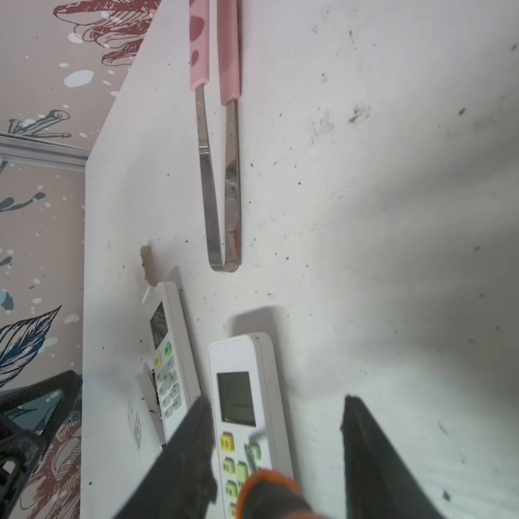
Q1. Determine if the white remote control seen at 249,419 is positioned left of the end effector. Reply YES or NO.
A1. YES.

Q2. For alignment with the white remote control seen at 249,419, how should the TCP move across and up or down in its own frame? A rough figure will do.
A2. 1 cm left / 7 cm down.

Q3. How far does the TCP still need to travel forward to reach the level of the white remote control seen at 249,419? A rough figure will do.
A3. 5 cm.

